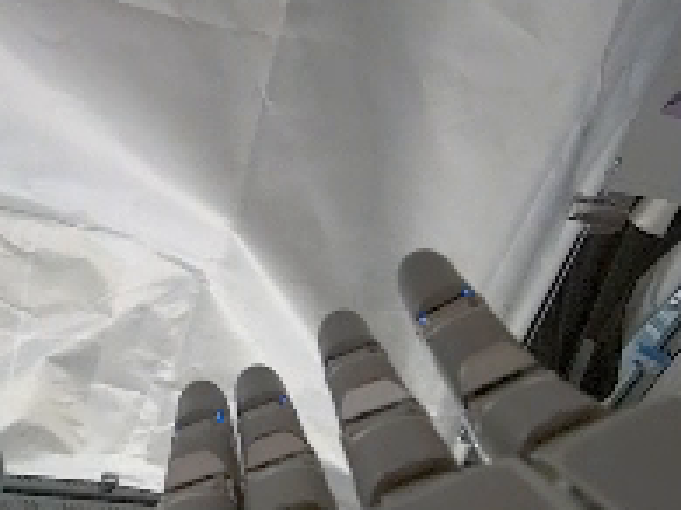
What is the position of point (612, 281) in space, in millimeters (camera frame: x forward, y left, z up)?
(2036, -602, -66)

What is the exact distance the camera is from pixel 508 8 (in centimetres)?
58.1

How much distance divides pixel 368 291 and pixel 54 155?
266 mm

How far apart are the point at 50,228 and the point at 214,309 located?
0.148 m

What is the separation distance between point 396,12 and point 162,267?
0.238 m

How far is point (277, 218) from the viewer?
0.565m

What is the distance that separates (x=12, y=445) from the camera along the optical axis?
0.680 meters

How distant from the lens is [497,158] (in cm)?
62.7

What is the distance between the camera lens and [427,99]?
595 mm

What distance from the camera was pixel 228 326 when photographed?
25.24 inches

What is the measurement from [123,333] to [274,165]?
19.7cm

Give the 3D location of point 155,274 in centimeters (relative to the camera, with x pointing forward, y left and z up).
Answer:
(60.7, 15.1, -1.4)

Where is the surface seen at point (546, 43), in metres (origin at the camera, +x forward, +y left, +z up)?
(0.593, -0.130, 0.130)

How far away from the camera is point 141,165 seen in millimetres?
521

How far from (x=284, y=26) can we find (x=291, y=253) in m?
0.150

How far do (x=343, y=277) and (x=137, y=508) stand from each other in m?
1.148

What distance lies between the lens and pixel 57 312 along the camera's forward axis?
60.3 centimetres

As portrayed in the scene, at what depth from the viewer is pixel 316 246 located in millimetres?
592
